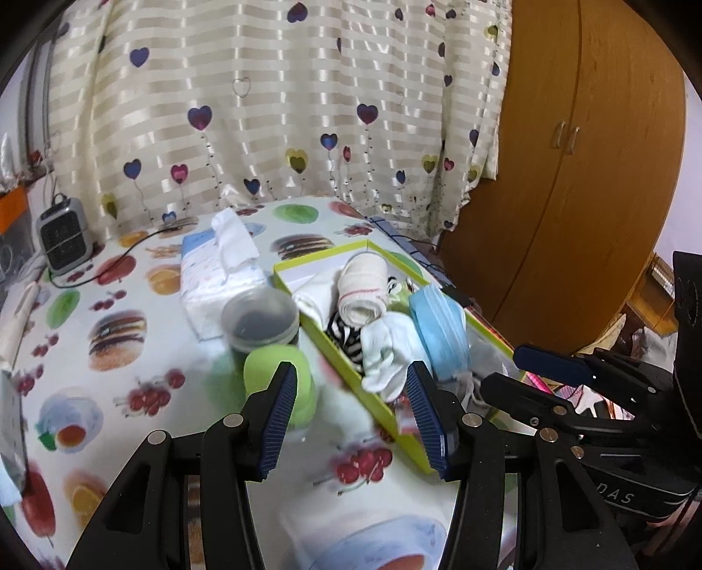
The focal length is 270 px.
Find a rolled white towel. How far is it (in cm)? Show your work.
Location: (362, 290)
Edge pixels: (337, 291), (388, 291)
Size in pixels = 388 - 337 = 51 px
Physical size ≈ 4.7 cm
Distance = focal length · physical size / size in pixels = 270 · 4.7 / 51 = 24.9 cm
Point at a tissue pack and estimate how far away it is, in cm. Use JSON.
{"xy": [220, 272], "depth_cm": 23.9}
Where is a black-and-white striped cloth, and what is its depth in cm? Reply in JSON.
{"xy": [347, 342], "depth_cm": 24.9}
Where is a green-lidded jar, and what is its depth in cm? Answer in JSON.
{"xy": [262, 365], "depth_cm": 18.0}
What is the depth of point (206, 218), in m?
0.485
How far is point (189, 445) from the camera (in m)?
0.066
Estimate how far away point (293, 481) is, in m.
0.170
